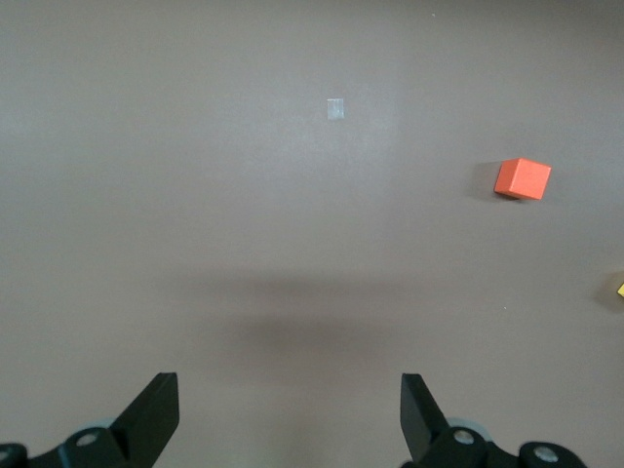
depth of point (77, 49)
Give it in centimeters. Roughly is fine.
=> 55
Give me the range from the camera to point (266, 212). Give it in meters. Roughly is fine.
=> 0.58
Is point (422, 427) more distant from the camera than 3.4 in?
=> Yep.
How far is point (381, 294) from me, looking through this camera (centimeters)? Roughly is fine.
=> 60
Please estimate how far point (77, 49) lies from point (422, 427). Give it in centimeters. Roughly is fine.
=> 66
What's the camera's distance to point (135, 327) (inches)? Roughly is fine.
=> 24
